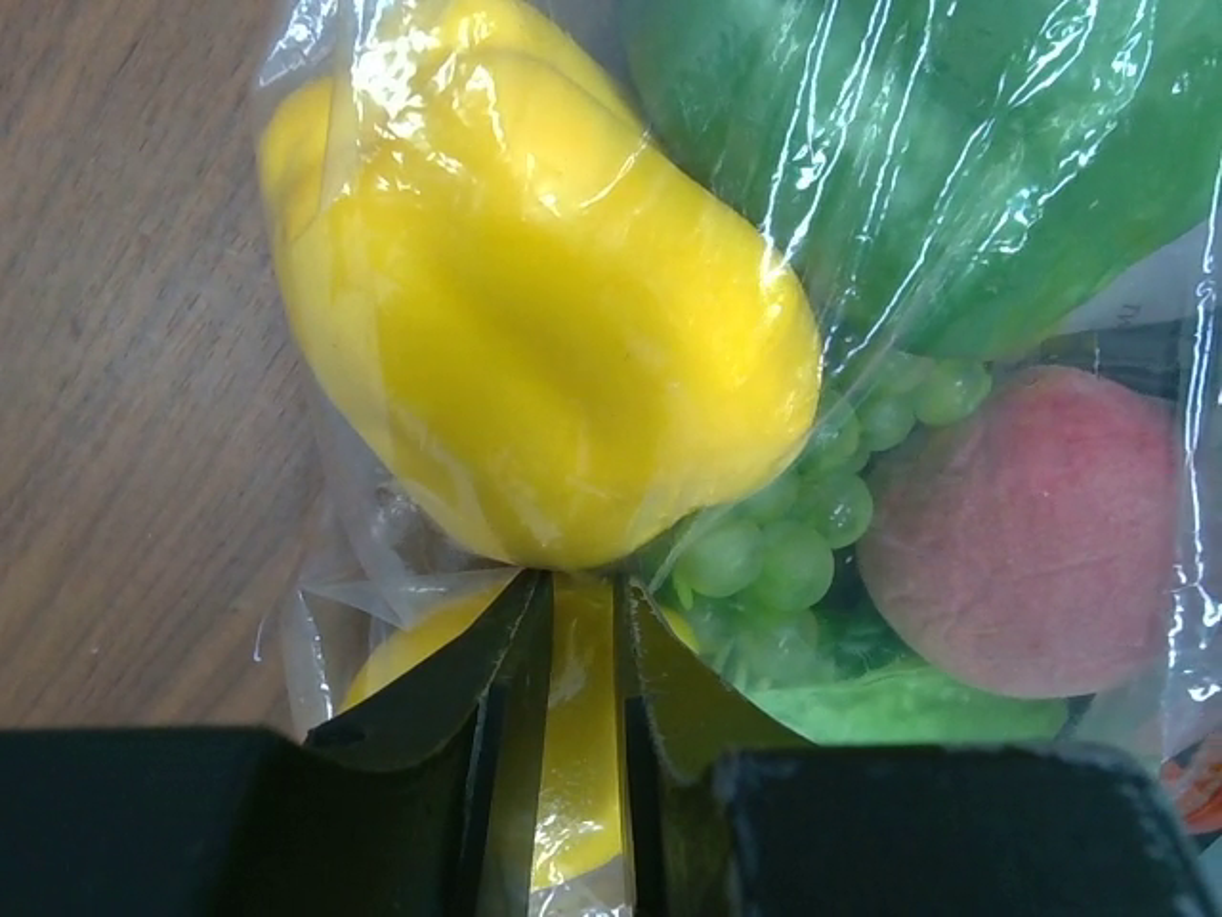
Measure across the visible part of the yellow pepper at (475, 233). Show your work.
Physical size ≈ 8.8 cm
Edges: (344, 77), (704, 505)
Size in the image = √((704 − 344)² + (505 − 77)²) = 559 px
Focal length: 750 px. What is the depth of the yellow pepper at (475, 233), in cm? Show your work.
Depth = focal length × physical size / size in the image = 750 × 8.8 / 559 = 11.8 cm
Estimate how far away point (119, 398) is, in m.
0.157
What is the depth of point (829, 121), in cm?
12.7
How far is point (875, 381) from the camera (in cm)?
14.6
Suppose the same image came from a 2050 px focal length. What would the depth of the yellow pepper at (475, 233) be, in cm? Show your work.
Depth = focal length × physical size / size in the image = 2050 × 8.8 / 559 = 32.3 cm
